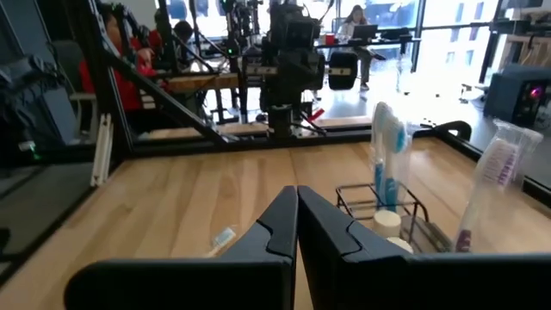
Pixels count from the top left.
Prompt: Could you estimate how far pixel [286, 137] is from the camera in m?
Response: 0.638 metres

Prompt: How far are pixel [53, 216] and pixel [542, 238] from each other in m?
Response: 0.696 metres

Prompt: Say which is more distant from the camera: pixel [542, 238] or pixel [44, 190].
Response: pixel [44, 190]

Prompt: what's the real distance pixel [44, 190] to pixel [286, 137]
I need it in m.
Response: 0.486 metres

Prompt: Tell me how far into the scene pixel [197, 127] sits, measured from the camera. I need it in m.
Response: 0.610 metres

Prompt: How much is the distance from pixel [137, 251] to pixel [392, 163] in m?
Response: 0.331 metres

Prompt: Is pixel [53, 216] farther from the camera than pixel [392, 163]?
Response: yes

